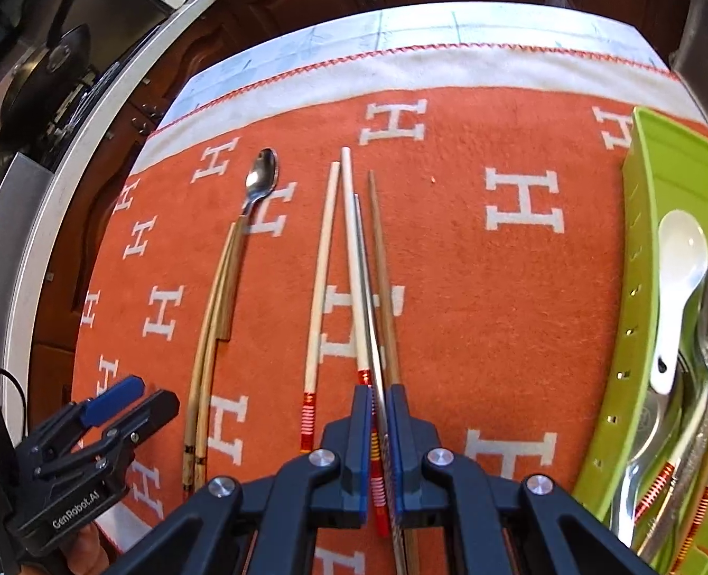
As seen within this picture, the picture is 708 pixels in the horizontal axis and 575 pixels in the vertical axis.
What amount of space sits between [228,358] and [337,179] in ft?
0.448

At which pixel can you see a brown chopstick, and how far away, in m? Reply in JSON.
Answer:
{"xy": [381, 262], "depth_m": 0.176}

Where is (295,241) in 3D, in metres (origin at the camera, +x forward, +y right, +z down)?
(0.204, -0.038, -0.030)

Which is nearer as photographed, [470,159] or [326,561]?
[326,561]

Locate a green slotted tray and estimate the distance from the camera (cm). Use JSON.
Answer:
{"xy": [640, 262], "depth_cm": 10.4}

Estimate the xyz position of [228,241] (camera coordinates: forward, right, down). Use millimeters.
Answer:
(224, -92, -34)

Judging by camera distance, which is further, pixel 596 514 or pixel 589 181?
pixel 589 181

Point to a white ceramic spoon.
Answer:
(682,252)

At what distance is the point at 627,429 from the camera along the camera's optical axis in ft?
0.252

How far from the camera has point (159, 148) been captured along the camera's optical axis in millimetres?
340

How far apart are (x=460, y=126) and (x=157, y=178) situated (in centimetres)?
32.3

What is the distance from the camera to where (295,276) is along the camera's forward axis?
0.196 m

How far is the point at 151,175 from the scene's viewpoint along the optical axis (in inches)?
12.63

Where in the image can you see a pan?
(54, 72)

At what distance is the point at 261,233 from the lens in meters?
0.218

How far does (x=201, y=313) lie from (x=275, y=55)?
331 millimetres

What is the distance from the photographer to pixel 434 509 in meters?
0.061

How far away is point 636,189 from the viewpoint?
115mm

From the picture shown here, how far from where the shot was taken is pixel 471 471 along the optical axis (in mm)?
67

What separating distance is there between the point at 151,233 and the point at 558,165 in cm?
34.7

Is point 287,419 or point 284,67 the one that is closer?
point 287,419
